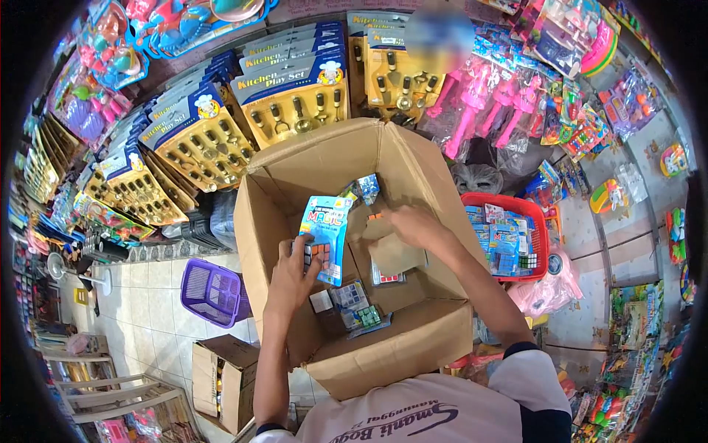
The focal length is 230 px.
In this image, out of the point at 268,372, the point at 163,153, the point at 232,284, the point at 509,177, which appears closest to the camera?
the point at 268,372

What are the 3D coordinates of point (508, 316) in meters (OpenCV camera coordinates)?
(0.250, 0.145, 0.292)

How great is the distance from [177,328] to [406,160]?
2133mm

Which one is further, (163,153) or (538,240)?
(538,240)

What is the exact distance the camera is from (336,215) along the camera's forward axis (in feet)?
1.389

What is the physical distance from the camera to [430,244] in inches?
14.02

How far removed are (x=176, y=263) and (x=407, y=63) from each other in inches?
86.68

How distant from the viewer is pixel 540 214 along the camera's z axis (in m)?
0.658

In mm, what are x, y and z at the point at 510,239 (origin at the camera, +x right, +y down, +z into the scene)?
(504, 38, 620)

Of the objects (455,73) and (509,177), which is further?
(509,177)

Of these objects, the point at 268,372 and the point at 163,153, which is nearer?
the point at 268,372

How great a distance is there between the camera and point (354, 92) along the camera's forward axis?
725 mm

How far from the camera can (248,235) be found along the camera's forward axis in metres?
0.438

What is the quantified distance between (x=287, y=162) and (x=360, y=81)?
0.416m

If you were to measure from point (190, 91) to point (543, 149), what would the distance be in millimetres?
1515

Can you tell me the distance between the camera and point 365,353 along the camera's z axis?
353 millimetres

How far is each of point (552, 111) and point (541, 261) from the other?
22.31 inches

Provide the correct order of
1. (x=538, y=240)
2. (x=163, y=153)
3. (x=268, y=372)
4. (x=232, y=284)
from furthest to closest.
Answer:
(x=232, y=284), (x=538, y=240), (x=163, y=153), (x=268, y=372)

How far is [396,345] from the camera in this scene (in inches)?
14.14

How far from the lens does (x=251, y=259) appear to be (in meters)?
0.436

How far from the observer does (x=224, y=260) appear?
4.725 feet

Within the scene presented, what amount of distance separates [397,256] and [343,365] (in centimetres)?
34.0

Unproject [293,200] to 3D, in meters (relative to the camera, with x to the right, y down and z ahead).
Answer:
(-0.203, -0.087, 0.710)
